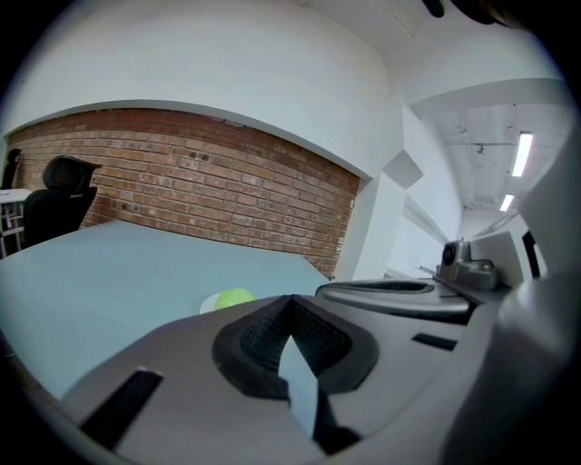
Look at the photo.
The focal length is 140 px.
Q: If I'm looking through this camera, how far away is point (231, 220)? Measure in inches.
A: About 28.4 inches
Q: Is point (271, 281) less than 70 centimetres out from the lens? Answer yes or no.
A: Yes
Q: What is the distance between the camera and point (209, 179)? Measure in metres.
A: About 0.642 metres
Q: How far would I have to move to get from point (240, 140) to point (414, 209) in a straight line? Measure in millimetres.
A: About 1759 millimetres
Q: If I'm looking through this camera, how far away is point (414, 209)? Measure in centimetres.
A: About 119.7 centimetres
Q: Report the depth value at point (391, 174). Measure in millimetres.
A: About 834 millimetres
